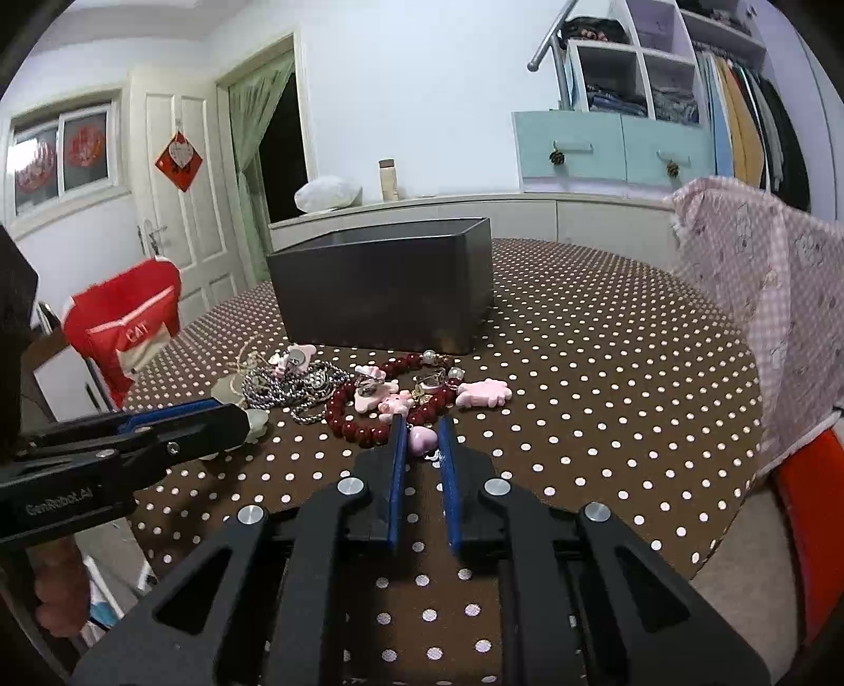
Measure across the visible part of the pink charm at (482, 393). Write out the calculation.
True span ≈ 2.5 cm
Edges: (458, 393), (511, 393)
Span in pixels = 511 - 458 = 53 px
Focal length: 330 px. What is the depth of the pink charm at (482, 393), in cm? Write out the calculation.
Depth = focal length · true span / span in pixels = 330 · 2.5 / 53 = 15.6 cm
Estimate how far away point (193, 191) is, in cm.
151.1
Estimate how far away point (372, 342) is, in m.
0.205
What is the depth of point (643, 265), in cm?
32.0
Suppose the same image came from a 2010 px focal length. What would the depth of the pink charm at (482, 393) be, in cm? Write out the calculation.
Depth = focal length · true span / span in pixels = 2010 · 2.5 / 53 = 94.8 cm
